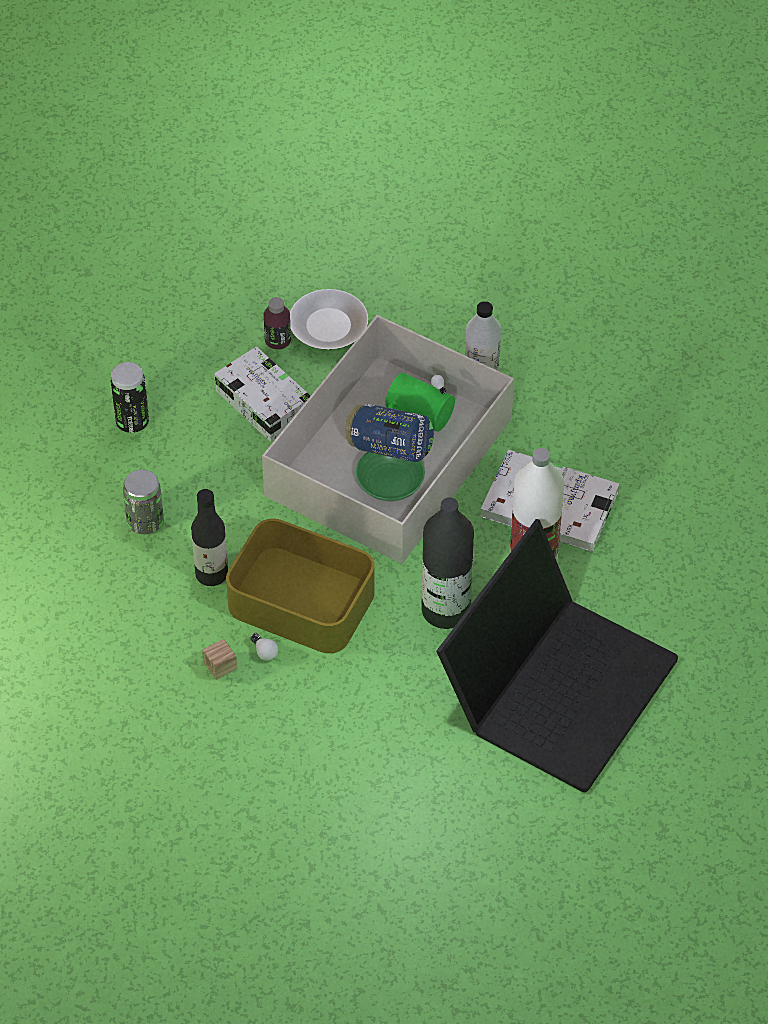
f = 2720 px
Let me know the depth of the box at x=260, y=392. In centimeters, please.
Answer: 514
how far away is the surface at x=518, y=554 from the camera in this shot
In centimeters, please.
Answer: 474
Based on this photo, what's the distance between the surface at x=401, y=474 and the box at x=260, y=392 in centimeters?
Answer: 31
What's the depth of the bottle at x=538, y=499 in this frame in centimeters?
Answer: 476
Who's closer to the camera, the surface at x=237, y=601 or the surface at x=674, y=148?
Answer: surface at x=237, y=601
